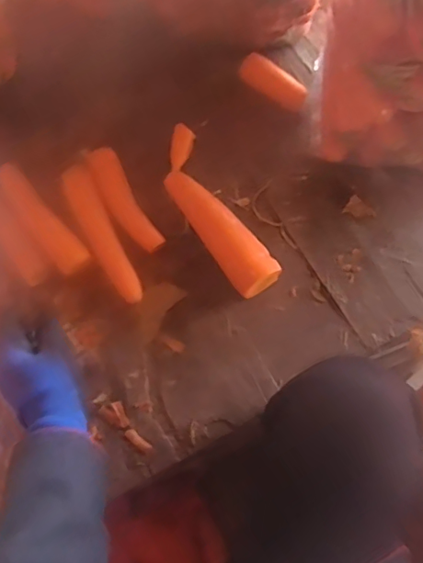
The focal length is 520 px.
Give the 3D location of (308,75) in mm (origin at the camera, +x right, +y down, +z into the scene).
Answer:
(138, -293, 747)

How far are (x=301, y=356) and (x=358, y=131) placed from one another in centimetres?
27.7

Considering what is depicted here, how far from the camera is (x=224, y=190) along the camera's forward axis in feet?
2.266

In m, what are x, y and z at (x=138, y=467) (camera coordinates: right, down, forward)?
(-0.080, 0.205, 0.561)

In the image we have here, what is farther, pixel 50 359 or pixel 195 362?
pixel 195 362

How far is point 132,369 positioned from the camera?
1.998ft

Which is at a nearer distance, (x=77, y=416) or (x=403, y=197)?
(x=77, y=416)

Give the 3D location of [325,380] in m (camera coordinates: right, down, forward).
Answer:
(0.108, 0.094, 0.481)

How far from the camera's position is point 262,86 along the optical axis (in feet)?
2.412

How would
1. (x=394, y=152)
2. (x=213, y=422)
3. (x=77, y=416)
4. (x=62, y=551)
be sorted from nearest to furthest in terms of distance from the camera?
(x=62, y=551)
(x=77, y=416)
(x=213, y=422)
(x=394, y=152)

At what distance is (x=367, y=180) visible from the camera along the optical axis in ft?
2.256

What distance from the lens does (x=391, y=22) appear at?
50.2 cm

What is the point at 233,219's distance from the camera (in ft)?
2.043

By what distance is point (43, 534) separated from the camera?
0.379 meters

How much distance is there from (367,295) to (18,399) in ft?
1.340

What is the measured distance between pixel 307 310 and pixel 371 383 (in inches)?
6.40

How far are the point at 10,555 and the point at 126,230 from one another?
385mm

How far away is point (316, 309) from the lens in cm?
61.7

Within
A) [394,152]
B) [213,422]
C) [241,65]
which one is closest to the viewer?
[213,422]

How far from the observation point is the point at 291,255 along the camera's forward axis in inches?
25.52

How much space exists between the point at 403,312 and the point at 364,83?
0.266 meters

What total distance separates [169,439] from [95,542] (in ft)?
0.578
